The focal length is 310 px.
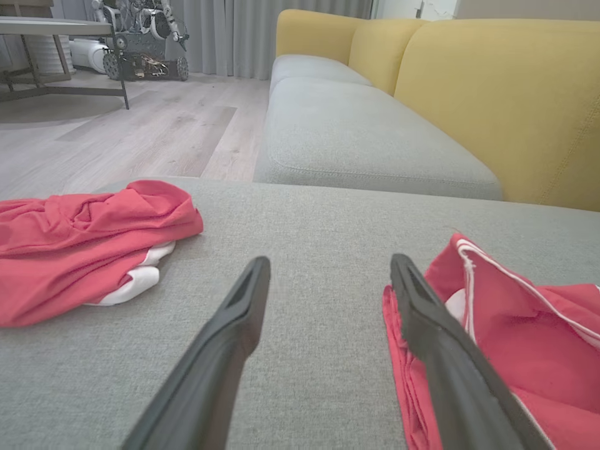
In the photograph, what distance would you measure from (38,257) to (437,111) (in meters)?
1.164

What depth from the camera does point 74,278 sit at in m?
0.234

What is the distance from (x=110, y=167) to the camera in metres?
1.303

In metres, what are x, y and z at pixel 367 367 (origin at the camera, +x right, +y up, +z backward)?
(0.048, -0.100, -0.207)

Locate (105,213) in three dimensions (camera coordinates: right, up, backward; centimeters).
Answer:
(-16.4, 1.0, -27.2)

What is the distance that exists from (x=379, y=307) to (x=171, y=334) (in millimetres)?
162

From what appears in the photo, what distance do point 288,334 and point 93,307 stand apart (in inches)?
6.01

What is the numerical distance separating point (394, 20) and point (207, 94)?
1563 mm

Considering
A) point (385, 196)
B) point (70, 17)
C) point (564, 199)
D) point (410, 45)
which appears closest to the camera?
point (385, 196)

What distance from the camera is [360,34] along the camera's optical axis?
228.9 centimetres

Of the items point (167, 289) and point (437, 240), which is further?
point (437, 240)

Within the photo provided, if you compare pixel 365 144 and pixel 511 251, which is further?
pixel 365 144

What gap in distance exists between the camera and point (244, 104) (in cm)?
245.9

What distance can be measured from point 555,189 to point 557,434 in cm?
65.7

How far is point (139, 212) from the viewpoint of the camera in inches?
11.26

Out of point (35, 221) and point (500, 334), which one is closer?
point (500, 334)

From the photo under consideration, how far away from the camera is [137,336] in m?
0.223

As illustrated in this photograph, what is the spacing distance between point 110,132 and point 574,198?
1.920 metres

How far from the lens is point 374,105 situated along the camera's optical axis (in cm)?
106.0

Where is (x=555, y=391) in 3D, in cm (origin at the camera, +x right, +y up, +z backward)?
(15.9, -10.4, -16.7)

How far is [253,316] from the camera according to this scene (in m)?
0.084

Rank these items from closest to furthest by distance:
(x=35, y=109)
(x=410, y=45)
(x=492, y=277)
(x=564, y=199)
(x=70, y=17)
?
(x=492, y=277) → (x=564, y=199) → (x=410, y=45) → (x=35, y=109) → (x=70, y=17)

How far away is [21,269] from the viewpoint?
0.786 feet
